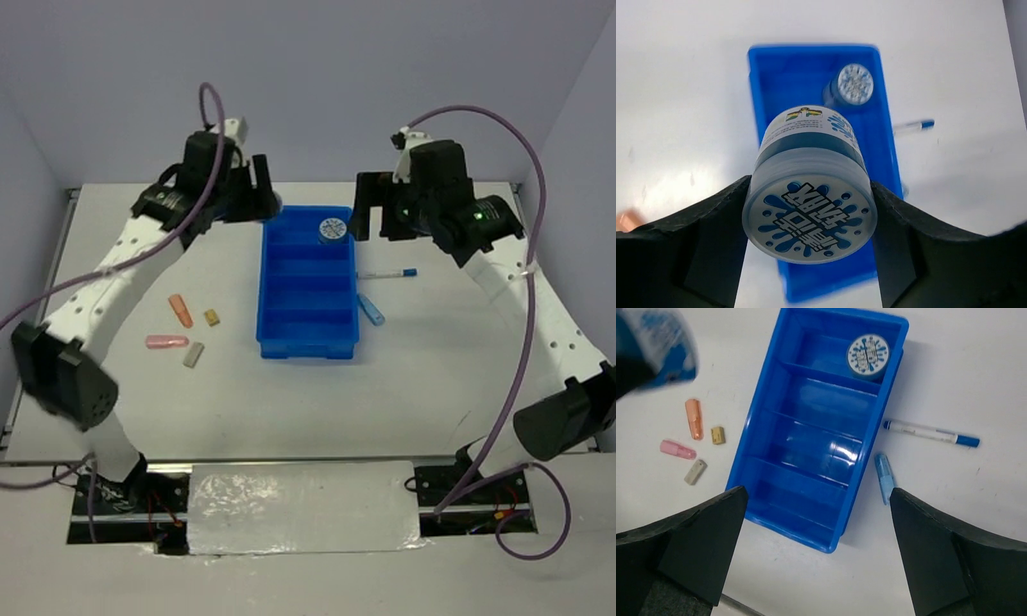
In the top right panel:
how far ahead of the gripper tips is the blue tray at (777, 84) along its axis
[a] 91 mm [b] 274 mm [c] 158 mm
b
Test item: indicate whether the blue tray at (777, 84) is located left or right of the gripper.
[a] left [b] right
a
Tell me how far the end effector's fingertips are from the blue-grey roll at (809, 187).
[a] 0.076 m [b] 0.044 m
b
